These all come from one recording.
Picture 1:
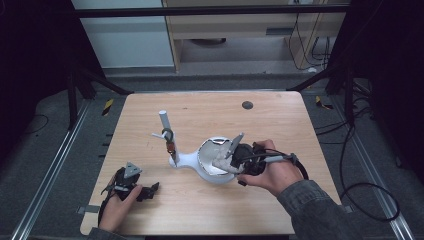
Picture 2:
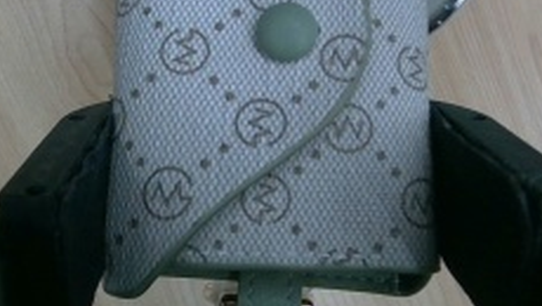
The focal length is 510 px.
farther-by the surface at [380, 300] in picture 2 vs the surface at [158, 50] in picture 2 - 195 mm.
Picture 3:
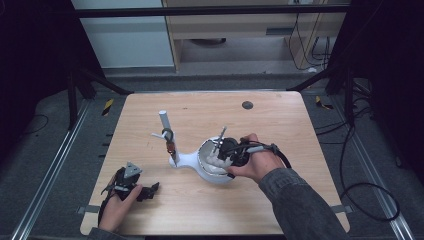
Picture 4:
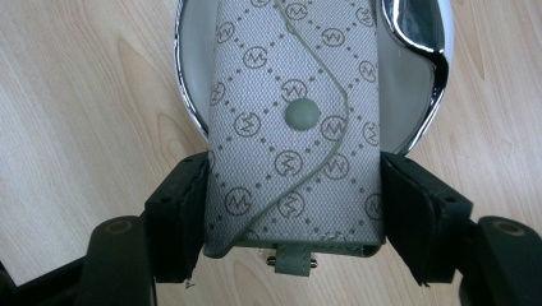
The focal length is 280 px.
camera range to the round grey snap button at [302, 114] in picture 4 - 83 mm.
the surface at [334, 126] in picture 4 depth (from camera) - 84 mm.
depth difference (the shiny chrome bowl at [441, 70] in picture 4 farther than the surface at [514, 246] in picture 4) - 54 mm.
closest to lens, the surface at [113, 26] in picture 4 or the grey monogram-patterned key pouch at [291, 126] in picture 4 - The grey monogram-patterned key pouch at [291, 126] in picture 4.
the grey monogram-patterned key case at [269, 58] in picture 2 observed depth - 83 mm.
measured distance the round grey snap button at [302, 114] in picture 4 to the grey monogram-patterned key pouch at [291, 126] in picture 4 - 5 mm.
